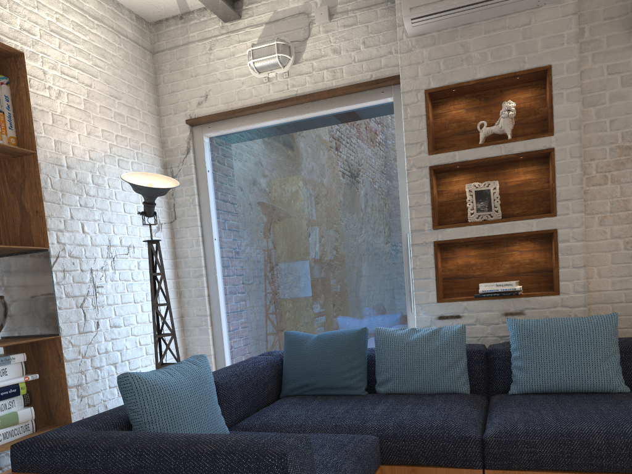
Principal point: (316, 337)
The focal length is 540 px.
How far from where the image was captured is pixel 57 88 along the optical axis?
3.06 meters

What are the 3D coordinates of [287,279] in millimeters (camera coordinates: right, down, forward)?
(-207, -415, 3886)

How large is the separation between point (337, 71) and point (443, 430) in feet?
8.05

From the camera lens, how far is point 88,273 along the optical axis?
3.23 m

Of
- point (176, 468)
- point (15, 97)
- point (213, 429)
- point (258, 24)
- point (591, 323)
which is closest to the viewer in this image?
point (176, 468)

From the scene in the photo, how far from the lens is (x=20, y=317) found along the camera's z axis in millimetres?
2543

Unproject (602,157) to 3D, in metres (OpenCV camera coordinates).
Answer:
(1.62, -1.02, 3.04)

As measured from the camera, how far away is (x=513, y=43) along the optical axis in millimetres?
2969

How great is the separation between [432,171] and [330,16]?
126cm

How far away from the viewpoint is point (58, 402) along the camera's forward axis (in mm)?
2524

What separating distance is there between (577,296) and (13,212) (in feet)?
9.60

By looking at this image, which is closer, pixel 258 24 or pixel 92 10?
pixel 92 10

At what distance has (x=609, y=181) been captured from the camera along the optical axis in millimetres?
3046

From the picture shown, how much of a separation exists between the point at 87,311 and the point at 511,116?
2.71 metres

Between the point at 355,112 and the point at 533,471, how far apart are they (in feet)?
8.34

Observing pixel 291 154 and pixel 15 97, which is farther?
pixel 291 154

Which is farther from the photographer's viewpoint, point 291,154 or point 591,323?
point 291,154

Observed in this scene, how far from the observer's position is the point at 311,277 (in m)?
3.82

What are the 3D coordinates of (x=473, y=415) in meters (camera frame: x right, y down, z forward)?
(0.74, 0.37, 2.51)

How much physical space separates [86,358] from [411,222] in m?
2.11

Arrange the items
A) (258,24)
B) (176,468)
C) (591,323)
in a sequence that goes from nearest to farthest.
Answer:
(176,468) → (591,323) → (258,24)

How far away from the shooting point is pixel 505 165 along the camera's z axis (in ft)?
10.6

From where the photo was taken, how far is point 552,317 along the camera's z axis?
3.07 m
